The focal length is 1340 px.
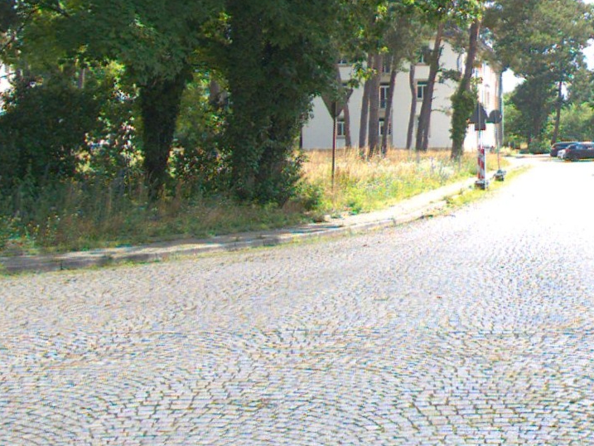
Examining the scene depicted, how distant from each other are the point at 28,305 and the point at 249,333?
4.17 m

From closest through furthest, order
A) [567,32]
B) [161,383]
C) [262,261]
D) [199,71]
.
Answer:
[161,383], [262,261], [199,71], [567,32]

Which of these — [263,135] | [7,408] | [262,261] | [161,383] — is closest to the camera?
[7,408]

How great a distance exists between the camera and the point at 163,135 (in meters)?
29.2

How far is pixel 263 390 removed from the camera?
28.4ft

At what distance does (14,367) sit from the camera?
1021cm

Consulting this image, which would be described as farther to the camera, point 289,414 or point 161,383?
point 161,383

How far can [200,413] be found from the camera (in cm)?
811

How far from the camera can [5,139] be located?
24.0 m

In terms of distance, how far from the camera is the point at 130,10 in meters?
23.6

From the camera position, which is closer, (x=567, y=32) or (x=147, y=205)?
(x=147, y=205)

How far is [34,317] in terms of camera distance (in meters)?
13.2

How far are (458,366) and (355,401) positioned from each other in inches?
53.4

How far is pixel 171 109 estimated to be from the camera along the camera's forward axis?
29.0 m

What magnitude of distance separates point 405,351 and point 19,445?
350cm

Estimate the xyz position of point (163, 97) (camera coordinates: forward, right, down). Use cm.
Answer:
(2865, -276, -250)

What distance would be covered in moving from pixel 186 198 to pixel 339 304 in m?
14.5

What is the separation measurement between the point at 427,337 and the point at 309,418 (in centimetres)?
332

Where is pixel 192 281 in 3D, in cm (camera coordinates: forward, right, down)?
(1655, -123, 66)

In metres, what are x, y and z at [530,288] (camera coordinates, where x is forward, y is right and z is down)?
(14.45, 2.53, 0.68)

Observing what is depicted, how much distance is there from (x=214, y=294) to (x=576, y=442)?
8.21 metres

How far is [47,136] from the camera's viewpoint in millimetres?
25231

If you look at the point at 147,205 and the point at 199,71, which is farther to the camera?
the point at 199,71
